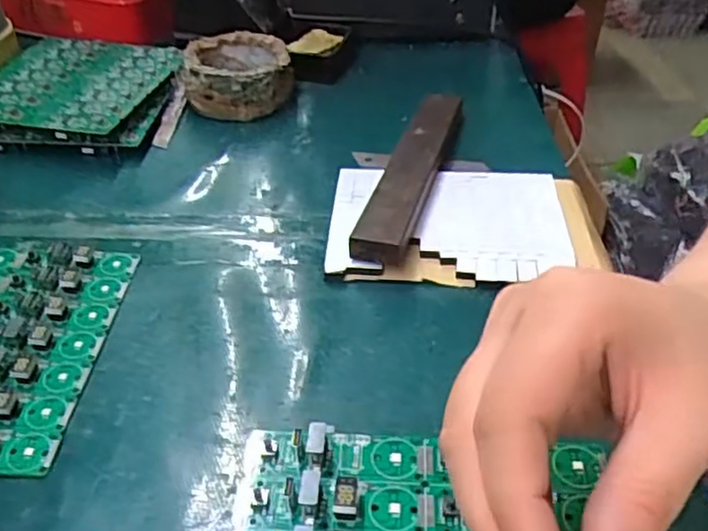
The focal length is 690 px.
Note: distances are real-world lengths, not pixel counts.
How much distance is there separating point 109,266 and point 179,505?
16.6 centimetres

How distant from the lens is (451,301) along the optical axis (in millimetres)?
379

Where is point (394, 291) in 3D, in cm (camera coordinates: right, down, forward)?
(2.2, 1.5, 38.4)

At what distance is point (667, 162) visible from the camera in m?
1.137

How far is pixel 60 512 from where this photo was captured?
282mm

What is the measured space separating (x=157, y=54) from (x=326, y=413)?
1.240ft

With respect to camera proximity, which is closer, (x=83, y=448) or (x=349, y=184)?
(x=83, y=448)

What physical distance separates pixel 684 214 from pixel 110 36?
0.887 meters

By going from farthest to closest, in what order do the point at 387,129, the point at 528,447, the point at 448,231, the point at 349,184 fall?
the point at 387,129 → the point at 349,184 → the point at 448,231 → the point at 528,447

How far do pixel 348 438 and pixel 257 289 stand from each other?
13.5cm

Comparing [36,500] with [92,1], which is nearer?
[36,500]

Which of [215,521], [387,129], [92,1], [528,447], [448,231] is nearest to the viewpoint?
[528,447]

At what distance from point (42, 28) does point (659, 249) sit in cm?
95.7

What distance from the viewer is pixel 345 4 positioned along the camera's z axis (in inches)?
25.02

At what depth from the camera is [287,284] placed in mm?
388

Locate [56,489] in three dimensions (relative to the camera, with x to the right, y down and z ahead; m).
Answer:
(-0.125, 0.094, 0.290)

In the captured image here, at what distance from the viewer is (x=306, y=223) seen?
0.436 metres

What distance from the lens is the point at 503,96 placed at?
1.869ft

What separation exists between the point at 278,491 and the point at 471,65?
0.460 meters

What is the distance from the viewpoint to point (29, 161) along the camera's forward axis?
0.488 metres

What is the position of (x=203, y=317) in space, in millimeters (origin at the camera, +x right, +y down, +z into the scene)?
(-80, 28, 368)

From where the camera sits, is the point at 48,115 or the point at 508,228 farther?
the point at 48,115

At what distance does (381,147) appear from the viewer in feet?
1.655
